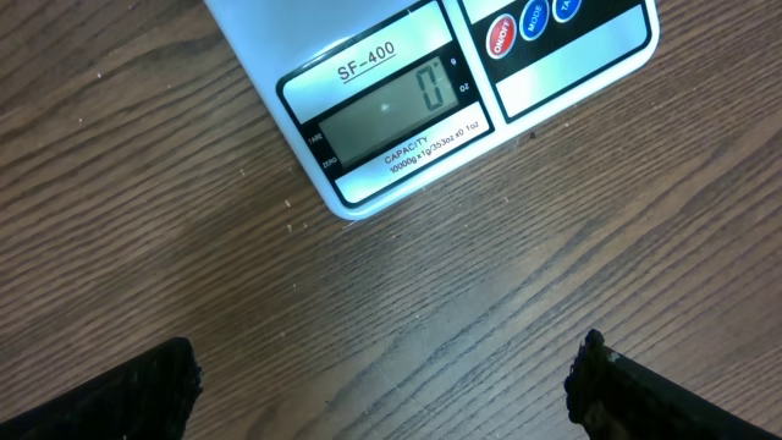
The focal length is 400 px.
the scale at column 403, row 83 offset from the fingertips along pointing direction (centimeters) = 8.5
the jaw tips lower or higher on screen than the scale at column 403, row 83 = lower
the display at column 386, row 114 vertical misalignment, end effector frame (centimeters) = 4.2 up
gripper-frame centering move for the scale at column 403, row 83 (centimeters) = 0.5 right, 5.3 up
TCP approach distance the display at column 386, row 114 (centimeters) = 8.2
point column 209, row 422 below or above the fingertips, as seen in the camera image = below
